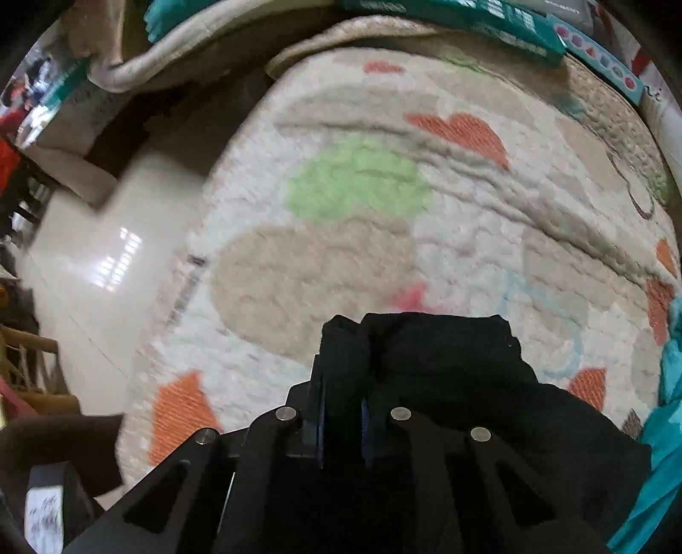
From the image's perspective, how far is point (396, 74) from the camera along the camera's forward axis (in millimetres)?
203

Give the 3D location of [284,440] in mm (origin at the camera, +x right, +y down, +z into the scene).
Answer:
(-16, 44, 69)

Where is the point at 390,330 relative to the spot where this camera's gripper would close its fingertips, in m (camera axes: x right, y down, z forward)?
(0.027, -0.017, 0.006)

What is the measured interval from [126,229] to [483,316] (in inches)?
36.03

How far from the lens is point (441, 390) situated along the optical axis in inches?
4.62

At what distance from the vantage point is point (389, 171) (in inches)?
6.85

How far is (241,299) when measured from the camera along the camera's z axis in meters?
0.161

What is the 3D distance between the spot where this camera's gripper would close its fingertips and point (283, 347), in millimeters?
40

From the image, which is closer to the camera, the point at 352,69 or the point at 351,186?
the point at 351,186

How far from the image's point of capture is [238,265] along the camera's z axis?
0.167m

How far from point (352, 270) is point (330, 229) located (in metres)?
0.031

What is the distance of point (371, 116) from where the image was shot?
0.185 meters

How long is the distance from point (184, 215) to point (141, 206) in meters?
0.223

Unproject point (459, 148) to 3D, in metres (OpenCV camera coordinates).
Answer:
(0.093, -0.110, 0.161)

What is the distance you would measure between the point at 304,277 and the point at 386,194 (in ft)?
0.263

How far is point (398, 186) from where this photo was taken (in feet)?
0.562

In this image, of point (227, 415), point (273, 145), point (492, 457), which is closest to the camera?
point (492, 457)

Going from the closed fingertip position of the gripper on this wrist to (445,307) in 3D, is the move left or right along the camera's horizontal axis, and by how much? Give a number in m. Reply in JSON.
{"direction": "right", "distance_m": 0.066}

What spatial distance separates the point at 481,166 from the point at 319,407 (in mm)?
194

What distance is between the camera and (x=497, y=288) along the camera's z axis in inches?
6.09

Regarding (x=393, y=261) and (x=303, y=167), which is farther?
(x=303, y=167)

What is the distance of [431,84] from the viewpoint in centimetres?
19.8

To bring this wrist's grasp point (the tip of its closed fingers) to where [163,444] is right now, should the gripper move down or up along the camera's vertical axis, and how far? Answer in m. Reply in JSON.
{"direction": "down", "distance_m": 0.080}

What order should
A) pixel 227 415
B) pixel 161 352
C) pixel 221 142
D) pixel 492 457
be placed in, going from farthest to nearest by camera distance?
1. pixel 221 142
2. pixel 161 352
3. pixel 227 415
4. pixel 492 457

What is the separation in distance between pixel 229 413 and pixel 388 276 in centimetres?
13.2

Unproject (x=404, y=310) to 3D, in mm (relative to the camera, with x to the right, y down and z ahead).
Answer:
(40, 10, 152)
